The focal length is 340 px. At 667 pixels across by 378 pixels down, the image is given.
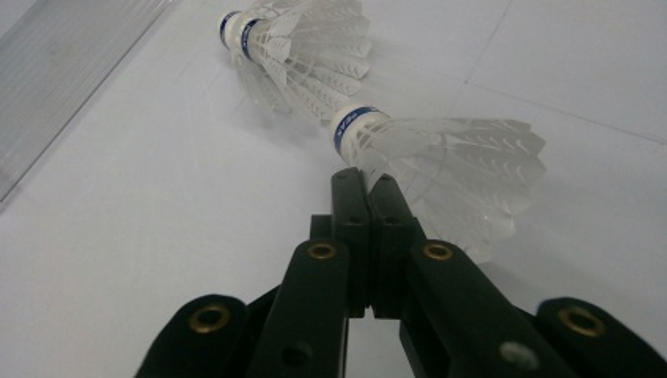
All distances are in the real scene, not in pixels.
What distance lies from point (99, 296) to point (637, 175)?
279mm

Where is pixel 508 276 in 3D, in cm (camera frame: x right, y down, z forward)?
(7.7, 3.8, 14.9)

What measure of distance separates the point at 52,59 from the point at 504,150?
13.65 inches

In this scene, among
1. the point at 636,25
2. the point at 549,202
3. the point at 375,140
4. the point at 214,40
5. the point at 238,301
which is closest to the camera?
the point at 238,301

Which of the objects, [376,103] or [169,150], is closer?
[376,103]

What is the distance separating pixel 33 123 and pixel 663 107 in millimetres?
394

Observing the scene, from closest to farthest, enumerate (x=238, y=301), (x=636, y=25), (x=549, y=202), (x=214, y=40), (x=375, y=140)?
(x=238, y=301), (x=375, y=140), (x=549, y=202), (x=636, y=25), (x=214, y=40)

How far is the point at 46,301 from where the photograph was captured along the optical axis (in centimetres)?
19.8

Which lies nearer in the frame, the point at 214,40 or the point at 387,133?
the point at 387,133

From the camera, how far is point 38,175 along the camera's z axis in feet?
0.78

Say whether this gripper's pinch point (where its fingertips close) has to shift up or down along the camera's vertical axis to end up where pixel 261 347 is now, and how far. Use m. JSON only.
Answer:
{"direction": "down", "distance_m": 0.017}

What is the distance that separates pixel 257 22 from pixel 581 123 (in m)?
0.18

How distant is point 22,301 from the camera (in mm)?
202

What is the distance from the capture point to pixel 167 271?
18.7 centimetres

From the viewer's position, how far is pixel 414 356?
70mm

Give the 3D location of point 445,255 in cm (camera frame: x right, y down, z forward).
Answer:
(2.4, 1.4, 7.3)

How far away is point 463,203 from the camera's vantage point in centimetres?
12.6

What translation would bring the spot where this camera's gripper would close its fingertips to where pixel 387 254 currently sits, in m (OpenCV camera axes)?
(0.004, 0.009, -0.034)

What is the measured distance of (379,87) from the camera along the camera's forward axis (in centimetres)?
19.9

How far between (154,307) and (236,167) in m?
0.09

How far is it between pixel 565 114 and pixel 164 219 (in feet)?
0.73

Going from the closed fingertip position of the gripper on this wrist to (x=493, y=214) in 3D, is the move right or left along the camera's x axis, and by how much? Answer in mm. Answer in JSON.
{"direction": "right", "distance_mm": 49}

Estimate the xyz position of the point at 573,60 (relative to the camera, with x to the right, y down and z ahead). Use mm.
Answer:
(126, -67, 178)

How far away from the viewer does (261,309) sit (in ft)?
0.21

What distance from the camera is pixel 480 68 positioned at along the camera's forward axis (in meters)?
0.19

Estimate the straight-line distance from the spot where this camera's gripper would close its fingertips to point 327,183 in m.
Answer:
0.07

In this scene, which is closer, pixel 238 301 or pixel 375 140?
pixel 238 301
